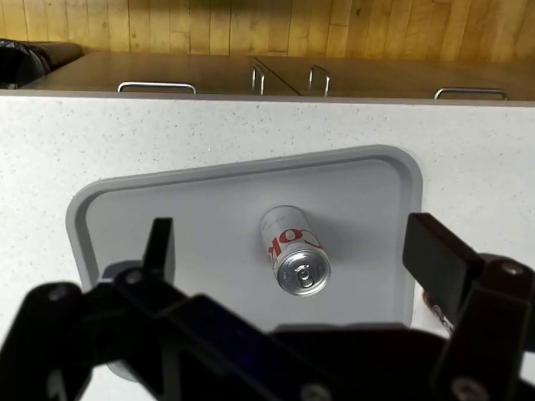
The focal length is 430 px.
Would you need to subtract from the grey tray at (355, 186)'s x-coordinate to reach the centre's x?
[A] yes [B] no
A
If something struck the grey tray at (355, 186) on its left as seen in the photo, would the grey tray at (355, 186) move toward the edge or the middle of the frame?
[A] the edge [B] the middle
A
